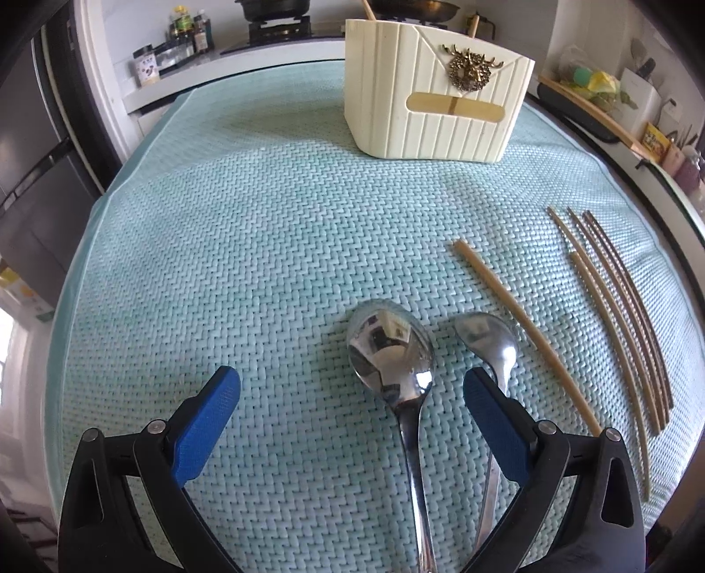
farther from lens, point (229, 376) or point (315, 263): point (315, 263)
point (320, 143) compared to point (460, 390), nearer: point (460, 390)
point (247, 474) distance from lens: 4.0 inches
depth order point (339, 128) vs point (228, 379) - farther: point (339, 128)
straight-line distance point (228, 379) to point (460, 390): 4.3 inches
